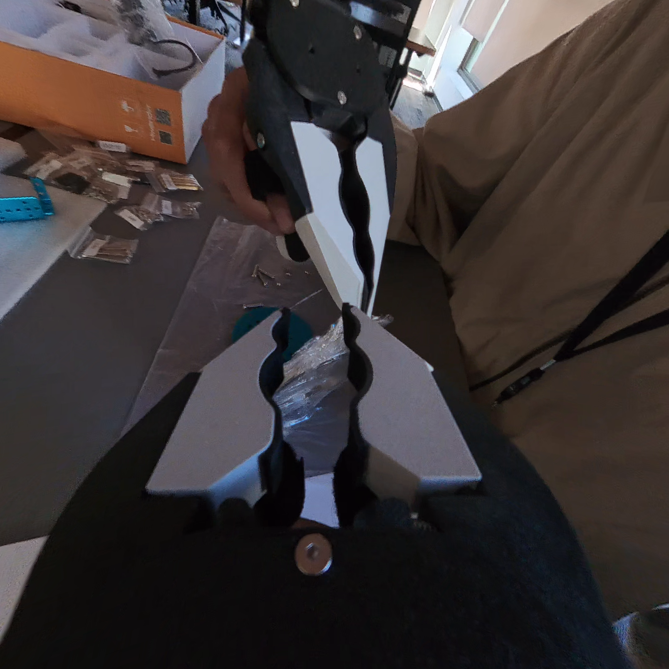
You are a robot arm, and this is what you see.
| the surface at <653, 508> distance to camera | 240 mm |
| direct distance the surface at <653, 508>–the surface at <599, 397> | 86 mm |
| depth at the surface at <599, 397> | 284 mm |
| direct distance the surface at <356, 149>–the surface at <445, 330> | 279 mm |
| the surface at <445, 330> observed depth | 397 mm |
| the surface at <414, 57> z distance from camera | 4892 mm |
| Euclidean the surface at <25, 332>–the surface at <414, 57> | 6484 mm |
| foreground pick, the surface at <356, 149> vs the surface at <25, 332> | the surface at <356, 149> |
